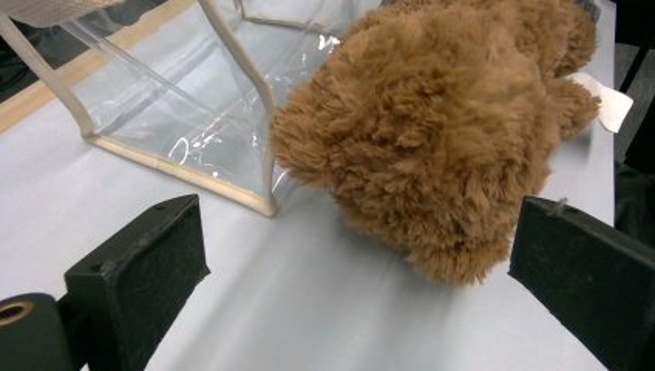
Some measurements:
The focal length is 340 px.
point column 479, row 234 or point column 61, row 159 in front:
point column 479, row 234
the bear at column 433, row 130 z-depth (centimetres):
13.8
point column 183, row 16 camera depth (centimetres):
43.7
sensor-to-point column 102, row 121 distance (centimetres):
32.1
